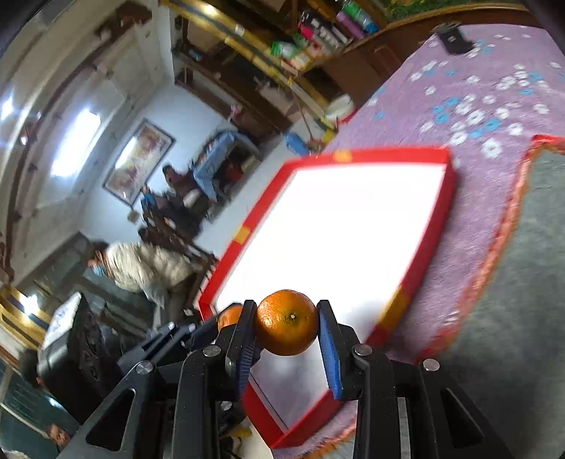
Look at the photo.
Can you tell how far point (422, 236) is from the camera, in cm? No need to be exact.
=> 12 centimetres
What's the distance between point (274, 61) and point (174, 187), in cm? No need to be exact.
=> 281 centimetres
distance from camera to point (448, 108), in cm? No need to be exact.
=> 21 centimetres
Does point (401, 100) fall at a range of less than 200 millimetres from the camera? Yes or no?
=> no
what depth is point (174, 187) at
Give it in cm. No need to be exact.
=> 366 centimetres
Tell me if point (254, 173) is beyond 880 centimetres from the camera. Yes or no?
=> no
